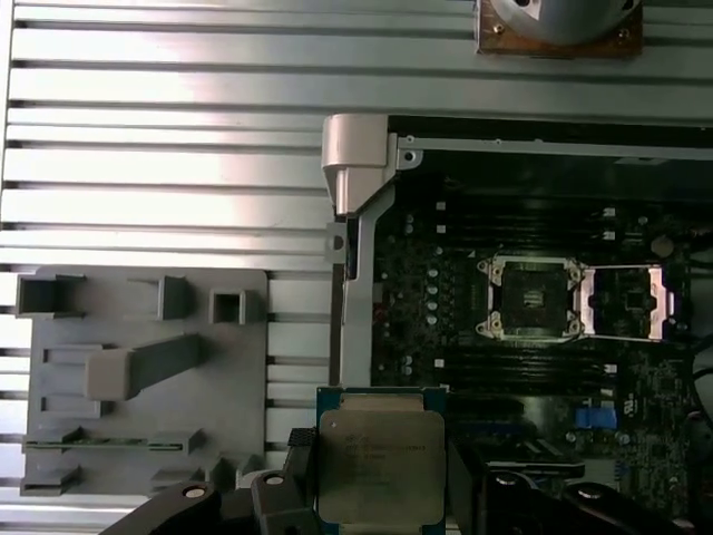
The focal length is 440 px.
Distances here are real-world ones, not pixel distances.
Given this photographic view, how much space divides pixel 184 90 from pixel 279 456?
1.183 feet

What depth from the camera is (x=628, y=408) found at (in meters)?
0.388

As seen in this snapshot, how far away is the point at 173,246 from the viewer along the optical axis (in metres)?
0.419

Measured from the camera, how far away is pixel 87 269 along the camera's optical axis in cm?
41.3

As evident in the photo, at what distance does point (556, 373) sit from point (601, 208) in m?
0.152

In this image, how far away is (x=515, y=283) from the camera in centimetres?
39.2

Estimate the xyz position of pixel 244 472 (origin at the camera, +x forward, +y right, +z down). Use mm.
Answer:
(368, -92, 167)

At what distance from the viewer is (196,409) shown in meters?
0.404

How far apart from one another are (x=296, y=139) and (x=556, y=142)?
0.820 ft

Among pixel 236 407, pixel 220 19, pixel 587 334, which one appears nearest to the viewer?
pixel 587 334

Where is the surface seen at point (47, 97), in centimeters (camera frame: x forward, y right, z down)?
(42.8, -30.1, -17.1)

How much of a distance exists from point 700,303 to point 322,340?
1.152 feet

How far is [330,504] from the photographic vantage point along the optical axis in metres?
0.148

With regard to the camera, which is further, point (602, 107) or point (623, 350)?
point (602, 107)

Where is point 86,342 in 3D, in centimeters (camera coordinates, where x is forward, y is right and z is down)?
(40.6, -24.8, 6.5)

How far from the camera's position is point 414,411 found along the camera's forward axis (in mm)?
150

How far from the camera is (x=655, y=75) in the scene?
0.427m

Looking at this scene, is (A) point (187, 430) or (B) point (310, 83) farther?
(B) point (310, 83)

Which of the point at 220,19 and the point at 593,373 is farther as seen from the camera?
the point at 220,19

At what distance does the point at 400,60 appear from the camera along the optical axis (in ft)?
1.406

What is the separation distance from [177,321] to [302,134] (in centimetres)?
21.2

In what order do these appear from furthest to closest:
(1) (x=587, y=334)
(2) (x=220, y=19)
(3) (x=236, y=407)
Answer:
(2) (x=220, y=19), (3) (x=236, y=407), (1) (x=587, y=334)

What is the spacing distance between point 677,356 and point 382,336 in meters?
0.265
